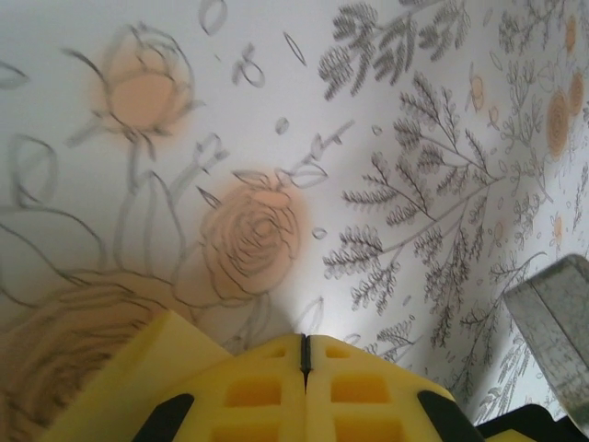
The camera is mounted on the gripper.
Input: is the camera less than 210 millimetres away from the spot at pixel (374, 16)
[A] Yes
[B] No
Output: [A]
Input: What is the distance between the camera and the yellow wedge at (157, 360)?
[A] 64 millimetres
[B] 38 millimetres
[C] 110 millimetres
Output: [A]
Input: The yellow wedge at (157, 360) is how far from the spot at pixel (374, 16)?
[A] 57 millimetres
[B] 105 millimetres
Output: [B]
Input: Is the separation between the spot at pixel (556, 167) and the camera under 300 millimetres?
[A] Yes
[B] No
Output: [A]
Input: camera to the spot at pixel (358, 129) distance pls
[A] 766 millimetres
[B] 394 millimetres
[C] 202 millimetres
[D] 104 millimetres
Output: [D]
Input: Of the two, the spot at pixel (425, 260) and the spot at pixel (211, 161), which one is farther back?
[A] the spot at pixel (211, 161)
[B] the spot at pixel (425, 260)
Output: [B]
